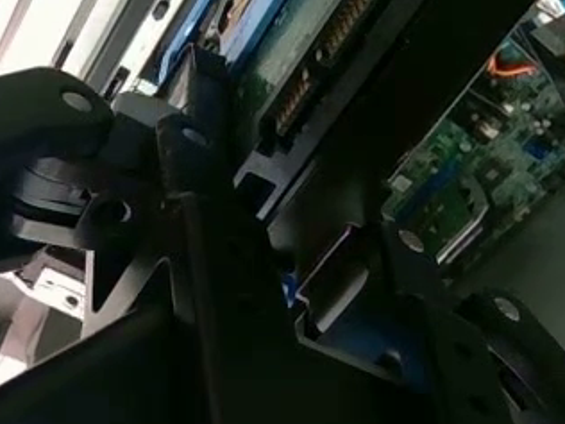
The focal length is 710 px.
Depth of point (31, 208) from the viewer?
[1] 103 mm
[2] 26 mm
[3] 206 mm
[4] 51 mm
1
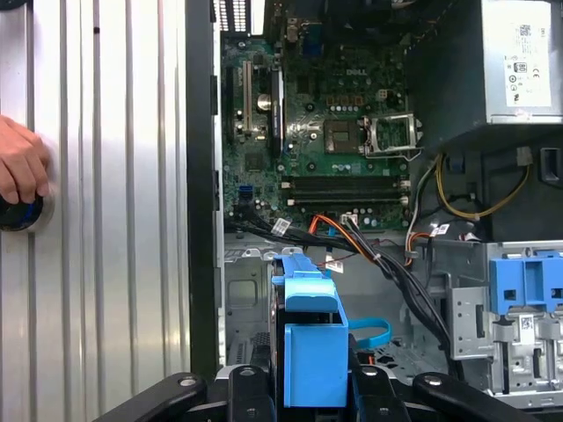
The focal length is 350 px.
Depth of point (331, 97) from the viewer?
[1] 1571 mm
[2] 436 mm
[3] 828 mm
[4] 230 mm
2
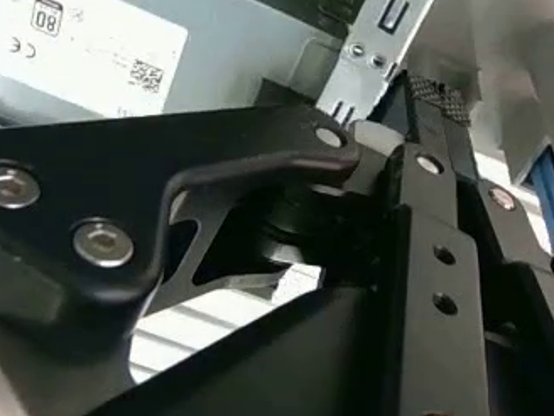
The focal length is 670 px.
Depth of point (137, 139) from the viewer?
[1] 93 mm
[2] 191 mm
1
